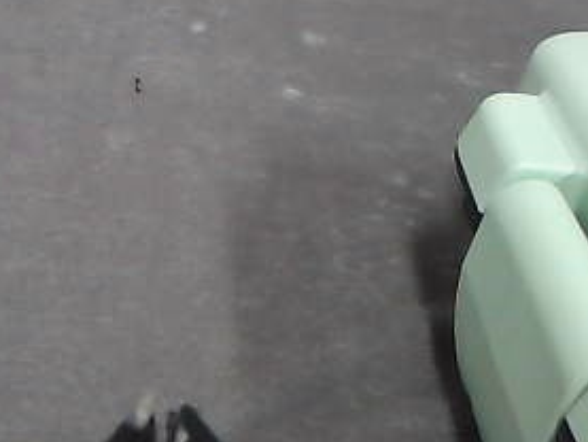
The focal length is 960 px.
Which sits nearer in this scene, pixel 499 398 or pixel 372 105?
pixel 499 398

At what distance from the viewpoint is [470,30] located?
22.86 inches

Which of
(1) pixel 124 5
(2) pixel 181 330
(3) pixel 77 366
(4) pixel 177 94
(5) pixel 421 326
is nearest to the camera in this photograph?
(3) pixel 77 366

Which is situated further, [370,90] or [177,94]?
[370,90]

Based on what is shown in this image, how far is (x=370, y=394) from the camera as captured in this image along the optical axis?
1.004 feet

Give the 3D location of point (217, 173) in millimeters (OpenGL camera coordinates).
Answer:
(-32, 20, -400)

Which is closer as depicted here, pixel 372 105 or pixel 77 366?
pixel 77 366

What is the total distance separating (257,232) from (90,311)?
81mm

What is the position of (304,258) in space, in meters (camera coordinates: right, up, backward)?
(0.004, -0.014, -0.361)

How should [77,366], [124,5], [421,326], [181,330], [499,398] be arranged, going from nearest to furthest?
[499,398] → [77,366] → [181,330] → [421,326] → [124,5]

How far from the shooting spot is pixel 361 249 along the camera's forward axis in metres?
0.371

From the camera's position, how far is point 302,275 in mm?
351

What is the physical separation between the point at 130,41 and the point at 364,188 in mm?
164

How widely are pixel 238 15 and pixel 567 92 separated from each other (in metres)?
0.275

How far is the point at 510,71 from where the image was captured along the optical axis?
537mm

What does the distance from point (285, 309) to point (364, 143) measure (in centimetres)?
13.2

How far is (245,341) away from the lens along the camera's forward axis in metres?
0.315

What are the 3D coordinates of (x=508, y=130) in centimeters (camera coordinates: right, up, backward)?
(6.2, 2.6, -29.2)

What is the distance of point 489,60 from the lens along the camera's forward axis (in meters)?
0.547

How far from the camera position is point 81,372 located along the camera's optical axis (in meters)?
0.289

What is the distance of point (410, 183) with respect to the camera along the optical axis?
0.419 m

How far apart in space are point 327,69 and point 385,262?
16.6 cm

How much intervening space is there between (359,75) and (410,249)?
6.07 inches
